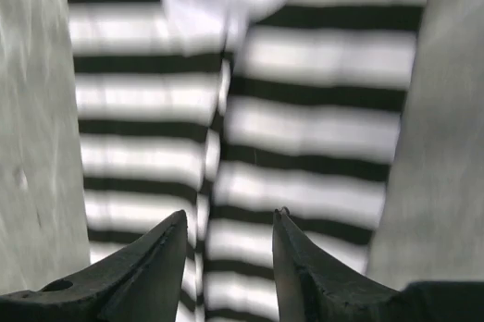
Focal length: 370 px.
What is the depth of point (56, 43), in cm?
22.5
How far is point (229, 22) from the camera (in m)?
0.196
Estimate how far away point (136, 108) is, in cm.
22.5
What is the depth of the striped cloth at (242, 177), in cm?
23.7
